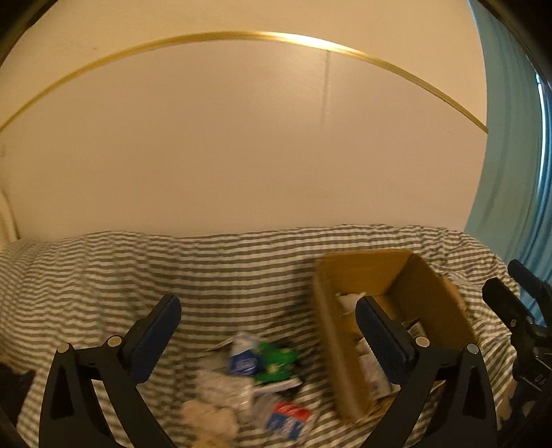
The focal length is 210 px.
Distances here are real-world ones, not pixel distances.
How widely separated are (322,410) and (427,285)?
0.988 feet

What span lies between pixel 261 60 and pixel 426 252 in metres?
0.62

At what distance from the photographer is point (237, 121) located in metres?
0.40

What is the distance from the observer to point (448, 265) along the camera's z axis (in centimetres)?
42.8

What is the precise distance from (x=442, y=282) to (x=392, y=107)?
421mm

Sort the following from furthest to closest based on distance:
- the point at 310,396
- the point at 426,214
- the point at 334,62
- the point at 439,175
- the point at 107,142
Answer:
the point at 426,214, the point at 439,175, the point at 107,142, the point at 334,62, the point at 310,396

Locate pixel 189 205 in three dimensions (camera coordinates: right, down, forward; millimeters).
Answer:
(-189, -71, 477)

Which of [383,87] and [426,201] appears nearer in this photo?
[383,87]

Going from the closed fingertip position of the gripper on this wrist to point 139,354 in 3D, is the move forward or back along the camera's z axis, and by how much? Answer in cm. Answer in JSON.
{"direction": "back", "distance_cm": 7.0}

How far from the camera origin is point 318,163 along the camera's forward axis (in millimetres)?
460

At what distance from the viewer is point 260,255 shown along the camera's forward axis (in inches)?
17.54

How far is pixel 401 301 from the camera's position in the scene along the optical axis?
0.40m

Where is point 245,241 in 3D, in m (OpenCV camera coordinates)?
(-0.052, 0.013, 0.465)

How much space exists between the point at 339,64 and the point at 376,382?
23.63 inches

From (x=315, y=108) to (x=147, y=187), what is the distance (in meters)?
0.43

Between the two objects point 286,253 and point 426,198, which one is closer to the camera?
point 286,253

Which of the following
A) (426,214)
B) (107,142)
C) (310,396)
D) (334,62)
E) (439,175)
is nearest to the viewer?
(310,396)

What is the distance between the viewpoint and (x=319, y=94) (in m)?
0.38

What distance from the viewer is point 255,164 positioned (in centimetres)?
44.9

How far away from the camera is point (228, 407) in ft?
0.79

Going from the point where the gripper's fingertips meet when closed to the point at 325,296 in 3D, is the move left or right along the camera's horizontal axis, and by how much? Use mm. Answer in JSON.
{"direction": "right", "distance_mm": 89}

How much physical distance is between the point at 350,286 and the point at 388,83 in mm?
501

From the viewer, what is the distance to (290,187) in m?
0.48

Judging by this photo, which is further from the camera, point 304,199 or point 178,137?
point 304,199

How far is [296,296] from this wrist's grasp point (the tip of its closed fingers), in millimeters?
311

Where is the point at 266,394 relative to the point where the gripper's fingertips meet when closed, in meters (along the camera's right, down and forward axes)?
(-0.003, 0.200, 0.118)

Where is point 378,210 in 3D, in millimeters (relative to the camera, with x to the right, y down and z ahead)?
(304, -68, 531)
